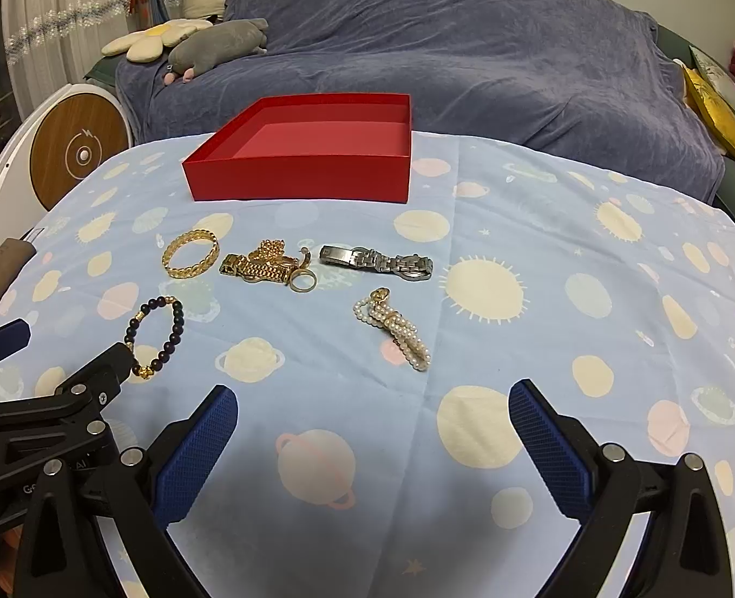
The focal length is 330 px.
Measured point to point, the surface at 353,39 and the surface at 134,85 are 86cm apart.
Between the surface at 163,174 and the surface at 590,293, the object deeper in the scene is the surface at 163,174.
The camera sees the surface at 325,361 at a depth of 20cm.
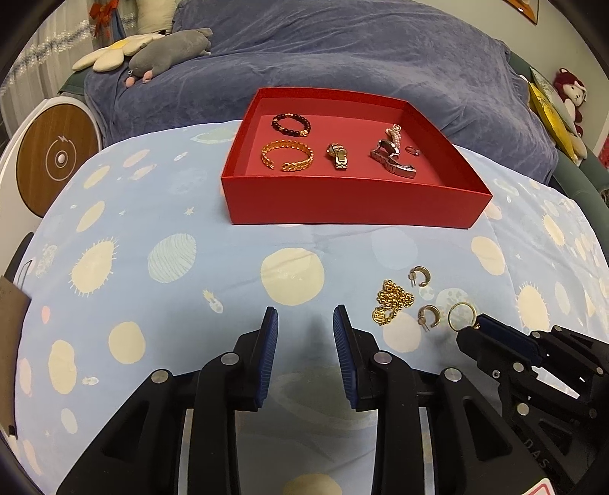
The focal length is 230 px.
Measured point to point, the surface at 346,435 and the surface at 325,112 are 39cm apart.
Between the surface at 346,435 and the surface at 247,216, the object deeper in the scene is the surface at 247,216.
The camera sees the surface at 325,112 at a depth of 32cm.
